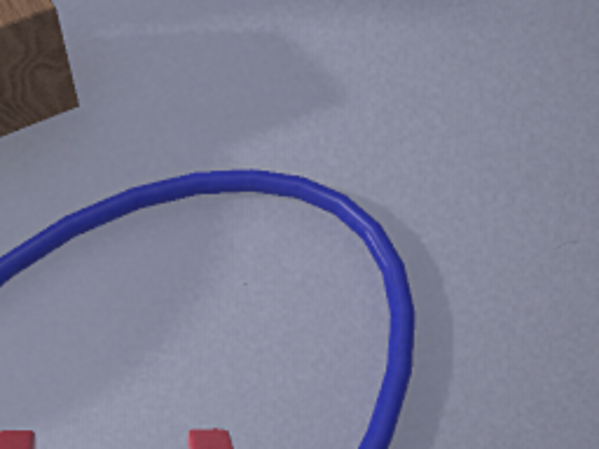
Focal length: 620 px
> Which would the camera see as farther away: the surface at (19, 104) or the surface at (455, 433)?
the surface at (19, 104)
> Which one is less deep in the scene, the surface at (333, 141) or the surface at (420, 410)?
the surface at (420, 410)
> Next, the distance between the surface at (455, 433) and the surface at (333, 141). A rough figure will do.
roughly 9 centimeters
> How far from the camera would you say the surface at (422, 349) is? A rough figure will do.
roughly 15 centimeters
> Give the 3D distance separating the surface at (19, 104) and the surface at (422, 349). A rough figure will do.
roughly 14 centimeters
